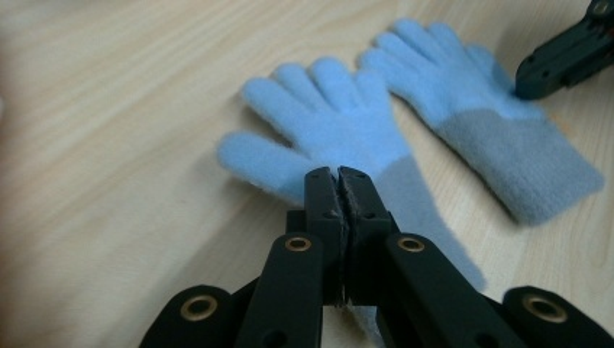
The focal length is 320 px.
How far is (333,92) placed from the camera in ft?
0.485

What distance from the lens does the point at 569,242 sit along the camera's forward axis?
153mm

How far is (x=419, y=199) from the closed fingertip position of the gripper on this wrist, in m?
0.039

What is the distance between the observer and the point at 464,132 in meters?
0.160

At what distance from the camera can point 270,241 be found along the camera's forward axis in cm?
12.7

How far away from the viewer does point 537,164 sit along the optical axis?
15.4cm

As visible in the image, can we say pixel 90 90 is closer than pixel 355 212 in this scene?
No

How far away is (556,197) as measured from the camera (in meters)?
0.145

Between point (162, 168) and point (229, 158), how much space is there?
0.034 metres

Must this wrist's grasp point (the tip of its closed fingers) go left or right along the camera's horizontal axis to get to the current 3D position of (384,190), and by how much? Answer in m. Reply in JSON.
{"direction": "right", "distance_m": 0.021}

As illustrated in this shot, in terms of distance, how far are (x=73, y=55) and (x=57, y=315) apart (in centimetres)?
11.4

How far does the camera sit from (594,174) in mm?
155

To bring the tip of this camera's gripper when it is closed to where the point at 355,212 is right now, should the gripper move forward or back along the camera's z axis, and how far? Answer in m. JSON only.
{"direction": "back", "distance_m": 0.033}

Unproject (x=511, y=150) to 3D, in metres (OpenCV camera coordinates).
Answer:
(0.103, -0.012, 0.157)

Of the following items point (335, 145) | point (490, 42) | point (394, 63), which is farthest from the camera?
point (490, 42)

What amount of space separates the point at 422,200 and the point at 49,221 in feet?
0.467

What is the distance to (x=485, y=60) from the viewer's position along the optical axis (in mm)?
190

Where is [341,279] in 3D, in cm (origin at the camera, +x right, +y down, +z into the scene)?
(0.9, 2.7, 8.0)

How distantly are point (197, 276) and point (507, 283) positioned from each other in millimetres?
132

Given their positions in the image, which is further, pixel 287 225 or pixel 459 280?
pixel 287 225

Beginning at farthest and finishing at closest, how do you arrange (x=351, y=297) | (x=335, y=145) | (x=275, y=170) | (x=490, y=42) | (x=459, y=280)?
(x=490, y=42), (x=335, y=145), (x=275, y=170), (x=351, y=297), (x=459, y=280)

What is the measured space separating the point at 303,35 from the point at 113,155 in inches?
4.62

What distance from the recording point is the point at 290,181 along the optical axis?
10.5cm

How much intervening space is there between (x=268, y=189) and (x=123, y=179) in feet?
0.207

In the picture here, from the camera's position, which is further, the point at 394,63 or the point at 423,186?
the point at 394,63

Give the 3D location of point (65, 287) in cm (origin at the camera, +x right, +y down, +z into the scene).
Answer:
(-8.3, 3.9, 10.8)

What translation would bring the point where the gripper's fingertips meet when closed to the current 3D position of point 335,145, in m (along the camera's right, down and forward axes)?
(0.002, -0.019, 0.015)
